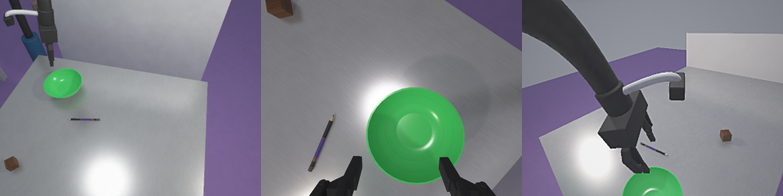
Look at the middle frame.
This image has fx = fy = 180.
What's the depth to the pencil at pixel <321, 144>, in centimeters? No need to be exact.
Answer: Depth: 38 cm.
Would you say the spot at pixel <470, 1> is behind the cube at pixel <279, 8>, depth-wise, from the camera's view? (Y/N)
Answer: Y
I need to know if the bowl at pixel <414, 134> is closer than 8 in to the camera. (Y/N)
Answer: N
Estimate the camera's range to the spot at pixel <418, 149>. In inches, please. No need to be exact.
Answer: The spot at pixel <418, 149> sits about 14 in away.
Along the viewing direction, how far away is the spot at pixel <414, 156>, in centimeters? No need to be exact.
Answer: 35 cm or so.
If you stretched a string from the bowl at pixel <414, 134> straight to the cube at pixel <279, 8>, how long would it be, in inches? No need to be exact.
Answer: About 14 in apart.
